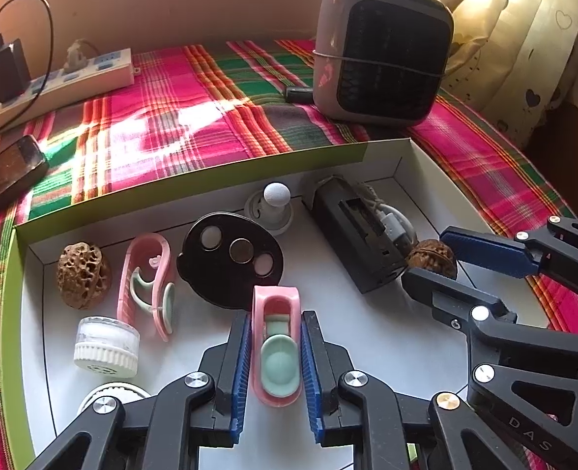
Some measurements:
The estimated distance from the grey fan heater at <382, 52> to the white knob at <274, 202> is 0.158 meters.
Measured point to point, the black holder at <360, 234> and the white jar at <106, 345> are 0.122 meters apart.
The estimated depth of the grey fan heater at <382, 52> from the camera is 0.195 meters.
